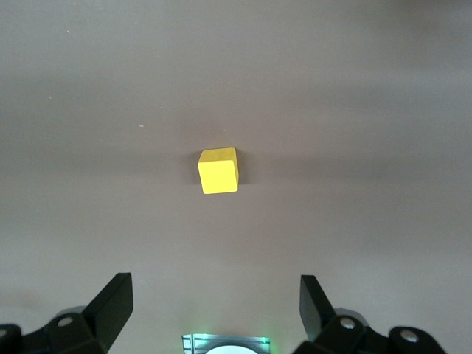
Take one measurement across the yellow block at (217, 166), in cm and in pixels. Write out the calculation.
Real size ≈ 6.7 cm
Edges: (216, 148), (220, 193)
Size in pixels = √((220 − 216)² + (193 − 148)²) = 45 px
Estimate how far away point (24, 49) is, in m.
0.373
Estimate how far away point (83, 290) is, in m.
0.580
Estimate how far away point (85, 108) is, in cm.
40.6
